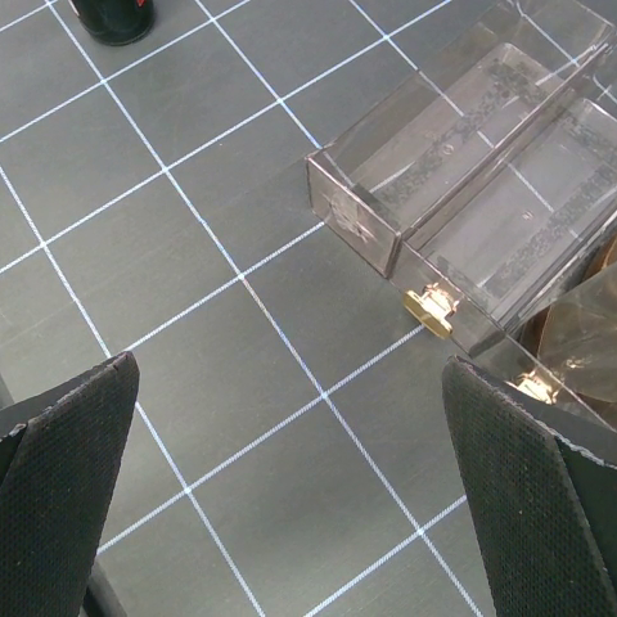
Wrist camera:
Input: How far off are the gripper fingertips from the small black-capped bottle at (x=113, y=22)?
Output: Roughly 38.9 centimeters.
